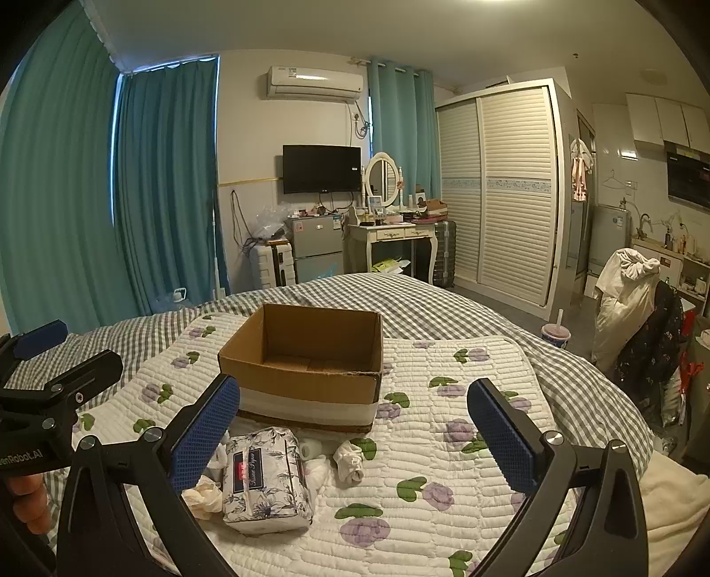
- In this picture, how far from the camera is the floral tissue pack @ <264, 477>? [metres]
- That's 0.211 metres.
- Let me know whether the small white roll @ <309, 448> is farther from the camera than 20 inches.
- No
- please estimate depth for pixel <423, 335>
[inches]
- Looks like 23.2 inches.
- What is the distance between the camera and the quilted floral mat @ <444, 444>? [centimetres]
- I'd say 32.0 centimetres.
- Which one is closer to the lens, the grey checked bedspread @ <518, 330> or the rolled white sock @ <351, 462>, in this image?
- The rolled white sock is nearer.
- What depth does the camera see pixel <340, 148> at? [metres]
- The camera is 2.210 metres from pixel <340, 148>.
